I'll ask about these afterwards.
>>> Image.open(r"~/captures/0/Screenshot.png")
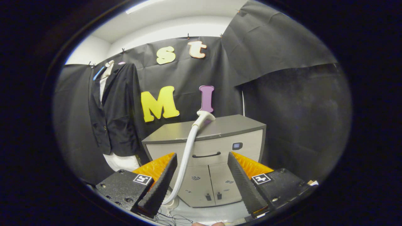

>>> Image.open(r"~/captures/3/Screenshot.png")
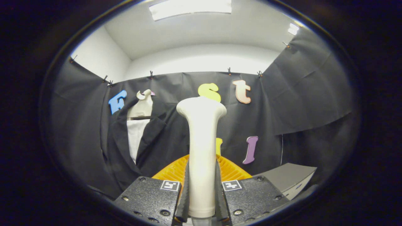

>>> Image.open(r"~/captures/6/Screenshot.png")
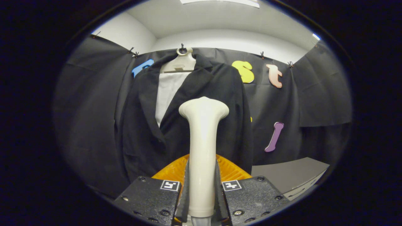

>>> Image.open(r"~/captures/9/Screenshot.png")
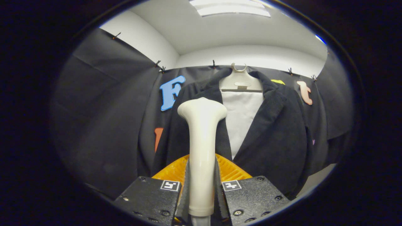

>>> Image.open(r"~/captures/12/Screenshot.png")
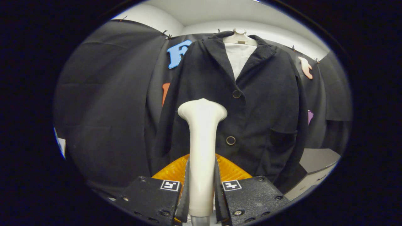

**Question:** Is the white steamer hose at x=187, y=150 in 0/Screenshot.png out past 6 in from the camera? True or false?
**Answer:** True

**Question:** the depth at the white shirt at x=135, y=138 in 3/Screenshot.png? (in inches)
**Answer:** Relative to the camera, the white shirt at x=135, y=138 in 3/Screenshot.png sits at a depth of 11 in.

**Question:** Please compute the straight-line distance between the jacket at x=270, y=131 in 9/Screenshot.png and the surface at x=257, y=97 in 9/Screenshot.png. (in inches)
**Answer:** The actual distance between the jacket at x=270, y=131 in 9/Screenshot.png and the surface at x=257, y=97 in 9/Screenshot.png is close to 4 in.

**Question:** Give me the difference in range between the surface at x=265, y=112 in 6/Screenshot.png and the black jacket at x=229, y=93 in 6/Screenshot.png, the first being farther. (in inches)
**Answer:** Measured from the camera, the surface at x=265, y=112 in 6/Screenshot.png sits behind the black jacket at x=229, y=93 in 6/Screenshot.png by 16 in.

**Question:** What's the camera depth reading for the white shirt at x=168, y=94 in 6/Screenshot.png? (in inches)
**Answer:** The camera sees the white shirt at x=168, y=94 in 6/Screenshot.png at a depth of 11 in.

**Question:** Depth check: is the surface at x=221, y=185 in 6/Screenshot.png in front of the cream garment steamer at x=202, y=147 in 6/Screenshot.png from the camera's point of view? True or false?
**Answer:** True

